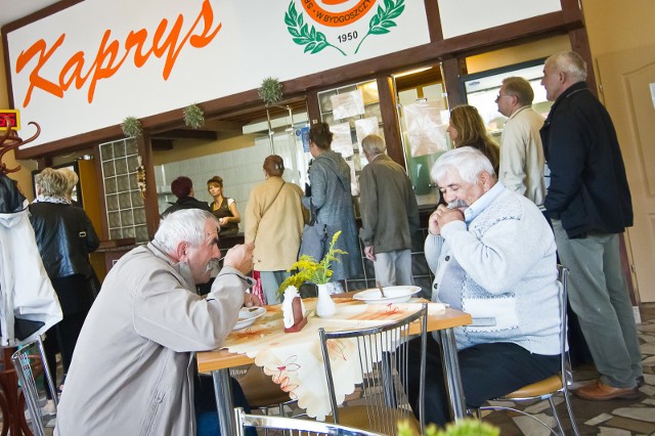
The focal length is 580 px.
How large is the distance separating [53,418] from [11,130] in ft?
6.66

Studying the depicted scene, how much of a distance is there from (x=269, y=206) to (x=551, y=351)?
10.8 feet

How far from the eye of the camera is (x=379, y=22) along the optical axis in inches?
213

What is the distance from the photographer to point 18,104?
310 inches

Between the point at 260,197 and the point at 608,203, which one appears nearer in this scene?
the point at 608,203

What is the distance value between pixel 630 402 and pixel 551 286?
1296 millimetres

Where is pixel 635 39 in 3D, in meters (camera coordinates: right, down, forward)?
(2.85, -1.65, 5.34)

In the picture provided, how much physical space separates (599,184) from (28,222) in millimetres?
3108

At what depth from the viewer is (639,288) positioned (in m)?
5.36

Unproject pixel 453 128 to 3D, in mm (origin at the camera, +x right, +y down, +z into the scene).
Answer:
(851, -603, 3883)

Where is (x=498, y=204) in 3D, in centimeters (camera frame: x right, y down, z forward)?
(67, -5, 225)

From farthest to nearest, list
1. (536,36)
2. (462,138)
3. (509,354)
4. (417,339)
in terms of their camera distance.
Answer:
(536,36) > (462,138) > (417,339) > (509,354)

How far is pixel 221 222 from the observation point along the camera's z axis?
7.04m

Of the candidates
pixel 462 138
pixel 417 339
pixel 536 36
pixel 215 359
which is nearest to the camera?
pixel 215 359

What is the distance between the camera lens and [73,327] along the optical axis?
4566mm

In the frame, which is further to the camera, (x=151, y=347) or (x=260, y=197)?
(x=260, y=197)

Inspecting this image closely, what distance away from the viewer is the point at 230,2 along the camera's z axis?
20.4 ft

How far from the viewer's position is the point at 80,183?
8164 mm

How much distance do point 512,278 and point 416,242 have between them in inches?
124

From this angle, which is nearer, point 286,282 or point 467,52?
point 286,282

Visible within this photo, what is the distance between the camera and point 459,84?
5098mm

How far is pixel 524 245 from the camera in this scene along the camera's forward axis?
212 cm

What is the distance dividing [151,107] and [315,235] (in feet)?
10.3
